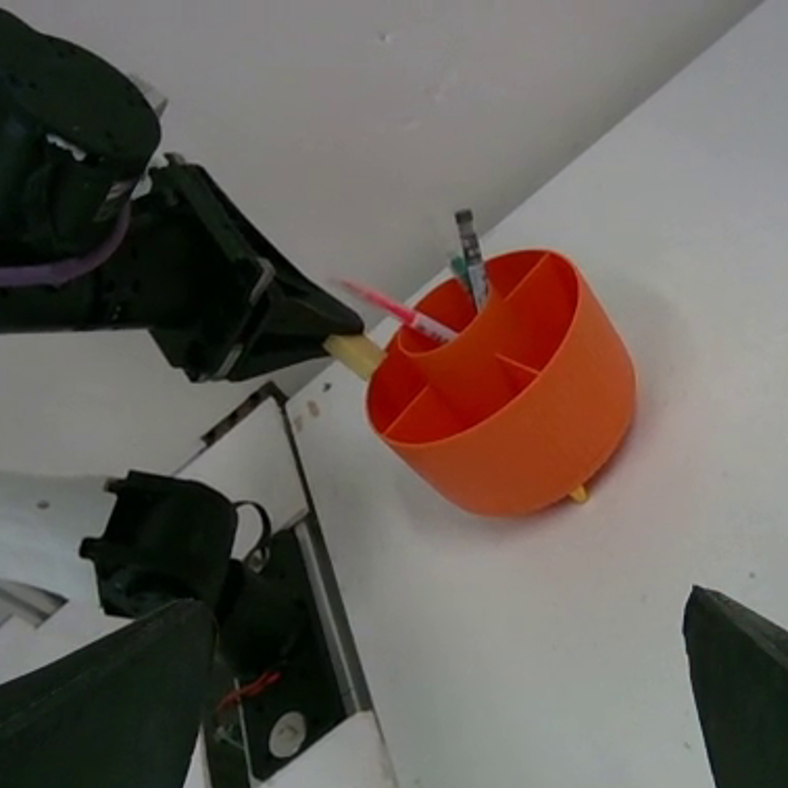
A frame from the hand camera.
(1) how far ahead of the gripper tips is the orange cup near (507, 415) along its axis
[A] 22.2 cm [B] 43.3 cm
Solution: A
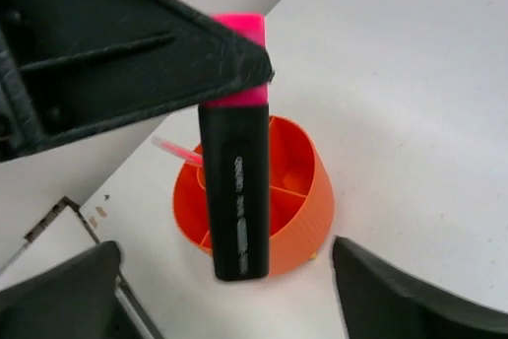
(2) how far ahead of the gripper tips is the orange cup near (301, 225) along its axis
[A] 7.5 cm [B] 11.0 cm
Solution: B
